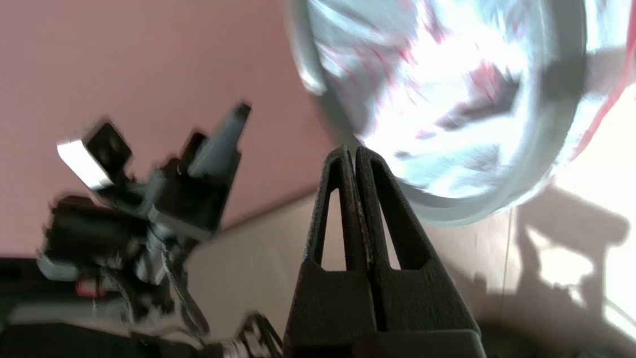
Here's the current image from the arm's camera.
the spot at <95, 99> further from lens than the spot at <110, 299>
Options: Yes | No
Yes
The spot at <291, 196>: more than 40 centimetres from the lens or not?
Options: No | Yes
Yes
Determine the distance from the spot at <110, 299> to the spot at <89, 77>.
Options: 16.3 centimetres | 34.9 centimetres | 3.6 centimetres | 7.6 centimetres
34.9 centimetres
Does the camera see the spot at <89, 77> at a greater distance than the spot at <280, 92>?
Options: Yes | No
No
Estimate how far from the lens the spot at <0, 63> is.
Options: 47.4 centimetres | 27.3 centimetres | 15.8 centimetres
47.4 centimetres
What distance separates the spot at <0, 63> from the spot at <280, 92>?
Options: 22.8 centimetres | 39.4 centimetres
39.4 centimetres
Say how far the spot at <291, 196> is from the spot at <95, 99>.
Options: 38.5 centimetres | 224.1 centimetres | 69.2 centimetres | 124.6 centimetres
38.5 centimetres
